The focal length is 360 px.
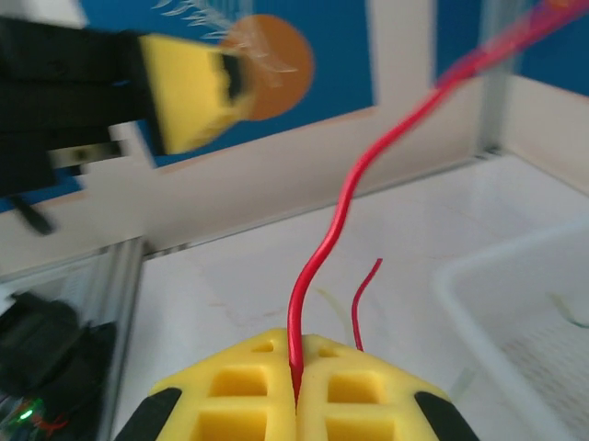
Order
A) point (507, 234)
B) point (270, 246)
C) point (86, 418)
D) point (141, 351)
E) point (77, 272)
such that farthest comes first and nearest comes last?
point (77, 272) > point (270, 246) > point (507, 234) > point (141, 351) > point (86, 418)

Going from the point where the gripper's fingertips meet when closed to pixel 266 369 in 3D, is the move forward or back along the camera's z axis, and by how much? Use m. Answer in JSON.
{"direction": "back", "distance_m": 0.022}

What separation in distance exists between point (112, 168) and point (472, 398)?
601 mm

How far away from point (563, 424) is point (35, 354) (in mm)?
491

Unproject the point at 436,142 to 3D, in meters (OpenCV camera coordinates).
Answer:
(0.291, -0.157, 0.729)

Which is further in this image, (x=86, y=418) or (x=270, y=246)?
(x=270, y=246)

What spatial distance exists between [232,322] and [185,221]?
0.278 m

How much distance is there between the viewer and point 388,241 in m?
0.550

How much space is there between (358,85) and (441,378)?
0.475m

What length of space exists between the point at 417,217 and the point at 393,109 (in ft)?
0.713

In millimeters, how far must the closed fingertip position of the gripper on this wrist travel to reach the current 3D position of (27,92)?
150

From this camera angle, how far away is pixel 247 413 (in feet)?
0.194

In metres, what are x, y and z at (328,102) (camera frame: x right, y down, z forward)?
(0.062, -0.206, 0.630)

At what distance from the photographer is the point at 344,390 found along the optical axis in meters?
0.073

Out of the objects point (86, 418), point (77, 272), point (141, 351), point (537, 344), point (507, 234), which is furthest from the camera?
point (77, 272)

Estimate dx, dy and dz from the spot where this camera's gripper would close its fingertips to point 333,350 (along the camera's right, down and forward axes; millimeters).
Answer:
(8, -5, -14)

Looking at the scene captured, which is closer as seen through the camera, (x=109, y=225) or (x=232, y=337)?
(x=232, y=337)

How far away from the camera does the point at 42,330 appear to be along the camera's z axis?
36.1cm

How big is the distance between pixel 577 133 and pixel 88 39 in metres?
0.663

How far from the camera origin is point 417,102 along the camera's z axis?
0.673 m

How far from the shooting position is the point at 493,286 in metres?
0.371

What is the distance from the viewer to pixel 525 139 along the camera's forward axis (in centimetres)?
66.1

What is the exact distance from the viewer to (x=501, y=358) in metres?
0.270

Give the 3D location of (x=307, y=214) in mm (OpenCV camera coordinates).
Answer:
(27, -11, 646)

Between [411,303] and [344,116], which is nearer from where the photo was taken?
[411,303]

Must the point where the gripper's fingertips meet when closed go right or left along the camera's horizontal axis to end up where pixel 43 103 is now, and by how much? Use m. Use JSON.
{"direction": "left", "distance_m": 0.107}

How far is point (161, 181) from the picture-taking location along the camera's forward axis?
63.7 cm
